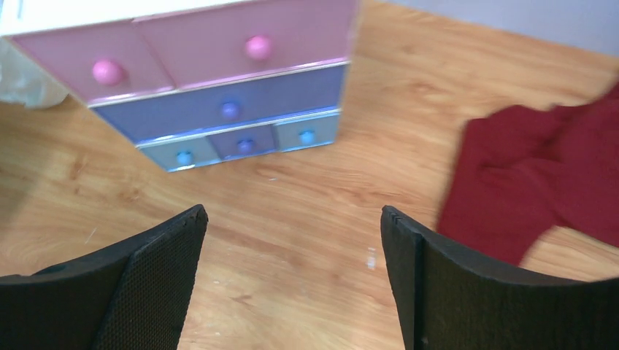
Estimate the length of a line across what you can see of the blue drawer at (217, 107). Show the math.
Actual span ≈ 22.3 cm
Opposite edges: (112, 125), (342, 86)
Span in the image = √((342 - 112)² + (125 - 86)²) = 233 px
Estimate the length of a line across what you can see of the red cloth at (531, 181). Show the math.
Actual span ≈ 17.2 cm
Opposite edges: (518, 106), (541, 233)
Span in the image = √((541 - 518)² + (233 - 106)²) = 129 px
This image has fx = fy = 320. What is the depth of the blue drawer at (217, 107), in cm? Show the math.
Depth = focal length × actual span / span in the image = 320 × 22.3 / 233 = 30.6 cm
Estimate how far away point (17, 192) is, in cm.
40.3
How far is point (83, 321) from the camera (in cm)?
6.7
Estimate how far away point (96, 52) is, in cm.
21.3
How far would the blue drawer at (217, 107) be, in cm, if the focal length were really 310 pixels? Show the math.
Depth = focal length × actual span / span in the image = 310 × 22.3 / 233 = 29.7 cm
